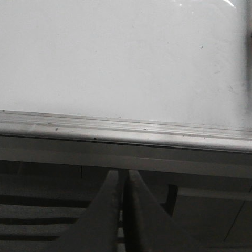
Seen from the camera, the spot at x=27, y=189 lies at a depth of 319 millimetres.
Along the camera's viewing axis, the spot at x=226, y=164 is 240 millimetres out.
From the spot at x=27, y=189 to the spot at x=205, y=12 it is 276 millimetres.
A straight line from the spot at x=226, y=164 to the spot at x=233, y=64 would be 89 millimetres long.
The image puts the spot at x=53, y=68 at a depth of 228 millimetres.
